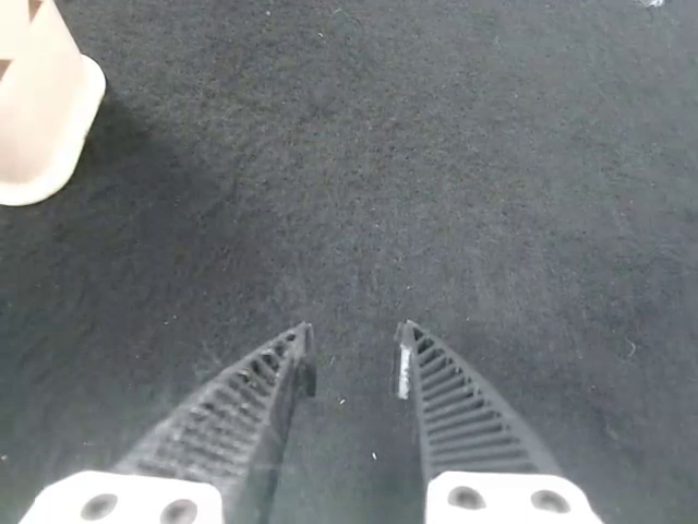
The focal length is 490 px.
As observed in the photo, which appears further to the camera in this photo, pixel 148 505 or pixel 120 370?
pixel 120 370

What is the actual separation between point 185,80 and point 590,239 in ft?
0.55

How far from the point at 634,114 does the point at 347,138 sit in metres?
0.12

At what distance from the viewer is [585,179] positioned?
191 millimetres

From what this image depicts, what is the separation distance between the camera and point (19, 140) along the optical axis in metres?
0.17

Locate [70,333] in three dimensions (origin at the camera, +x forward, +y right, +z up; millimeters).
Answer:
(162, -89, -26)

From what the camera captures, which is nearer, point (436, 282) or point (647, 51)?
point (436, 282)

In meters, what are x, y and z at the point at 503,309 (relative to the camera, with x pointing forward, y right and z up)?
(0.173, 0.056, -0.019)

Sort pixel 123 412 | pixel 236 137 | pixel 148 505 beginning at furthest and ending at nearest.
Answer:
pixel 236 137 > pixel 123 412 > pixel 148 505

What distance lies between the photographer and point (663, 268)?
0.18 meters

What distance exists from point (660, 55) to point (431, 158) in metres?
0.12

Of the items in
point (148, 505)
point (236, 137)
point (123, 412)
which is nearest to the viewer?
point (148, 505)

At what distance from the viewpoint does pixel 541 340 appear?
0.560 feet

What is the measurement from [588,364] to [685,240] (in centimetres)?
6.4

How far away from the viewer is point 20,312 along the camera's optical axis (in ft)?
0.54

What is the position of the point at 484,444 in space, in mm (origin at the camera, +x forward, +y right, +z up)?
(89, 25, -34)

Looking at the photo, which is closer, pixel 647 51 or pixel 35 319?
pixel 35 319

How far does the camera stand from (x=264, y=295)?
0.17m

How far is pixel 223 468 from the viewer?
0.272 feet

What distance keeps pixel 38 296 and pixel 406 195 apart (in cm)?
13.2

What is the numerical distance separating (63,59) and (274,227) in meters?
0.09

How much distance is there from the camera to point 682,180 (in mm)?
193

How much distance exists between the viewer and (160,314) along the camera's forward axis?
0.544 feet
